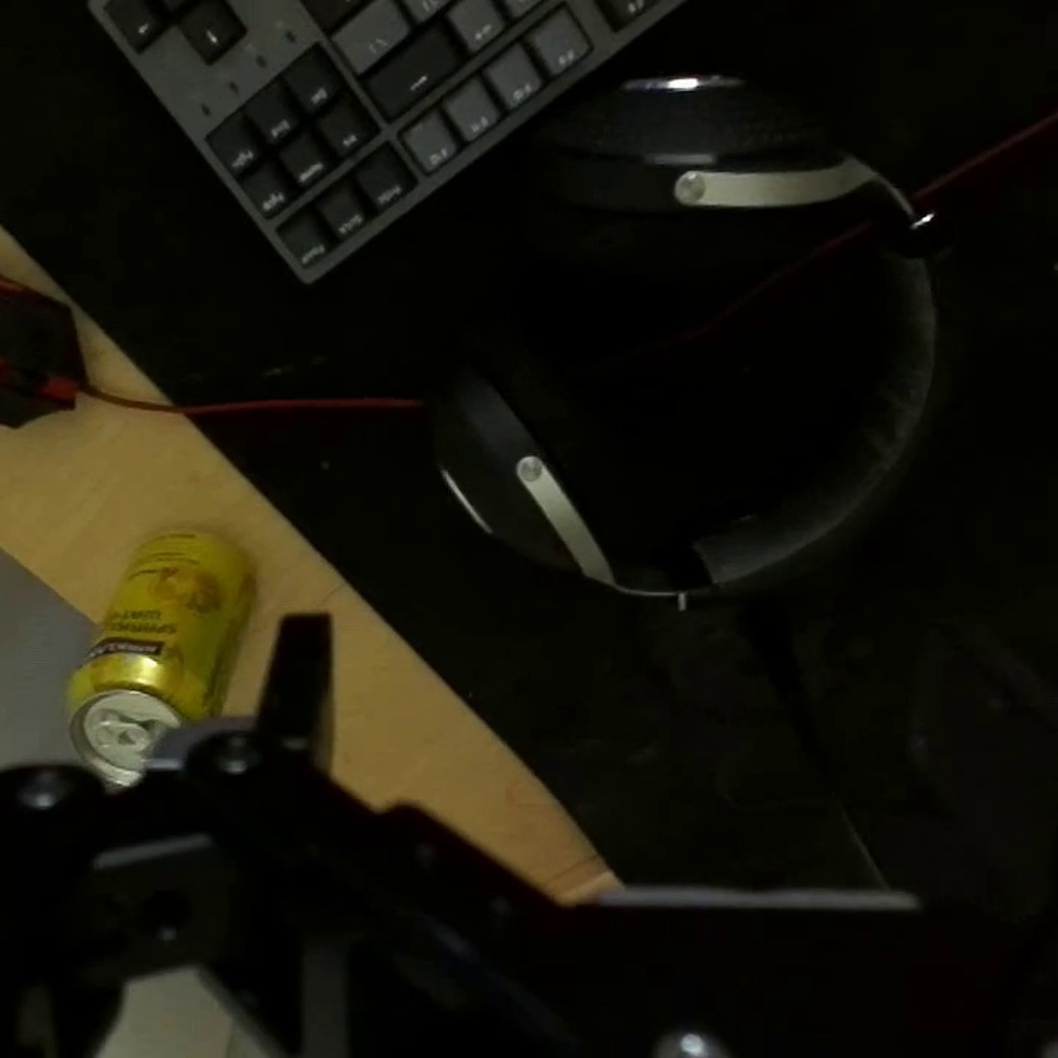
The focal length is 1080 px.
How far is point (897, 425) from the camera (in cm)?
45.8
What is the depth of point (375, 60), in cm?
40.3
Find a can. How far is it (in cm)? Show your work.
Position in the image: (150, 678)
Opposite edges: (100, 626), (224, 690)
Size in pixels = sqrt((224 - 100)^2 + (690 - 626)^2) = 140 px
Real size: about 6.0 cm
Depth = focal length * real size / size in pixels = 1080 * 6.0 / 140 = 46.3 cm
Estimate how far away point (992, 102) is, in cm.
42.3
